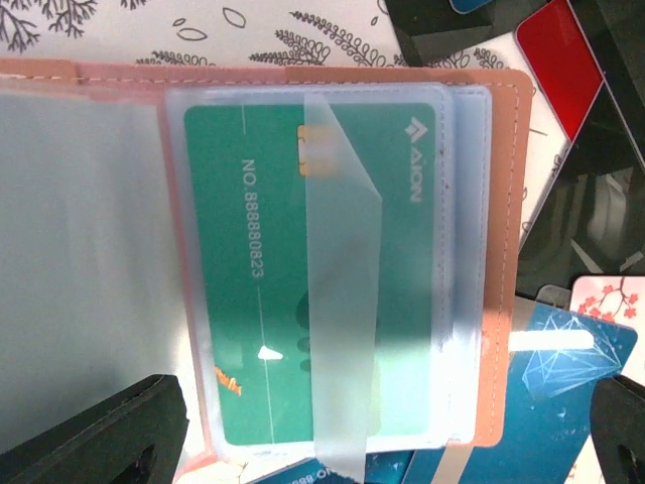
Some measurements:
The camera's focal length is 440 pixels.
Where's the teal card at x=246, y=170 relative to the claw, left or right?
left
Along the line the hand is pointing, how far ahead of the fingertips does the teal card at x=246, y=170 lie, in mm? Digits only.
18
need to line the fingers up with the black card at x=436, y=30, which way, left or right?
right
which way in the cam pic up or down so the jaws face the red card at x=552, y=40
up
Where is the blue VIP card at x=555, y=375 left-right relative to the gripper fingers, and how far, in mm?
right: 51
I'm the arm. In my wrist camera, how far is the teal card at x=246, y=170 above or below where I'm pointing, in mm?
up: 46
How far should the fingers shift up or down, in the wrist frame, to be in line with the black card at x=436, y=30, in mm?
up: 73
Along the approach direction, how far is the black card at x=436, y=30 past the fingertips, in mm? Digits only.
43
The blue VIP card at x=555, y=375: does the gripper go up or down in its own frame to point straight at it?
down
